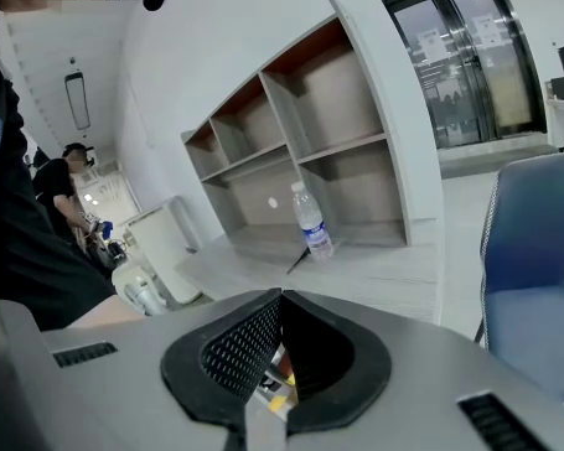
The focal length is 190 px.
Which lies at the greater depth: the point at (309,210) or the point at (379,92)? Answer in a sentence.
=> Between the point at (309,210) and the point at (379,92), the one lying at greater depth is the point at (309,210).
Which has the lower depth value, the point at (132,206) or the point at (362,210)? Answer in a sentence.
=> In this photo, of the point at (132,206) and the point at (362,210), the one closer to the camera is the point at (362,210).
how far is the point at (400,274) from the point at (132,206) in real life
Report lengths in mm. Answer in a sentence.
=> The point at (132,206) and the point at (400,274) are 5482 millimeters apart.
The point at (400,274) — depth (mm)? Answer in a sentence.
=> Along the camera's viewing axis, the point at (400,274) is 356 millimeters out.
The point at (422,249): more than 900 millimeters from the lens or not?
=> no
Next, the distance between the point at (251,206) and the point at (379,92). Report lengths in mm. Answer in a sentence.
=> distance from the point at (251,206) to the point at (379,92) is roughly 750 millimeters
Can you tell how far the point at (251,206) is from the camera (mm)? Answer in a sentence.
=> The point at (251,206) appears at a camera distance of 931 millimeters.
